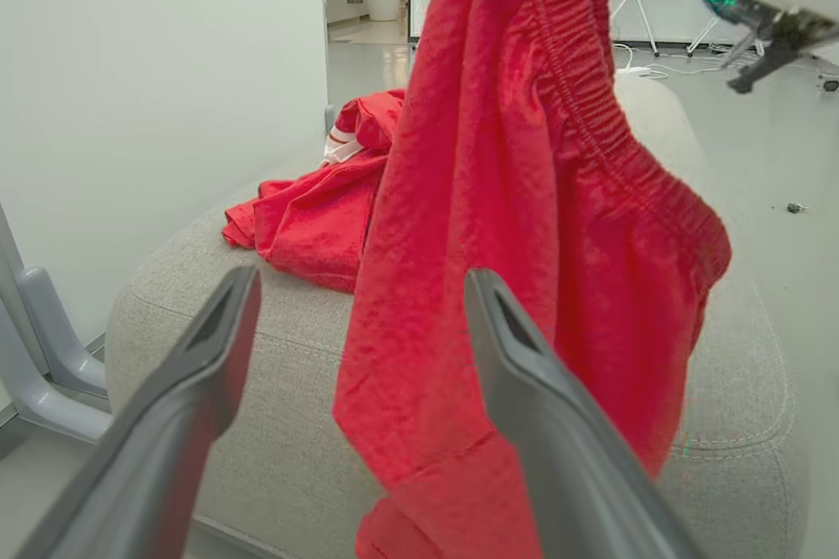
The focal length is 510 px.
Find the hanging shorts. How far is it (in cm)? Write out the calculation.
Position in the image: (515, 241)
Opposite edges: (367, 238), (700, 330)
Span in the image = sqrt((700 - 367)^2 + (330 - 238)^2) = 345 px
True span ≈ 12.8 cm
Depth = focal length * true span / span in the image = 510 * 12.8 / 345 = 18.9 cm
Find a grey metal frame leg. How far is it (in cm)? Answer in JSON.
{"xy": [24, 336], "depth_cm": 66.4}
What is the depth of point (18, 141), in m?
0.621
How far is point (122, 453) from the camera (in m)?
0.063
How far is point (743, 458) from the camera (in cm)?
28.0
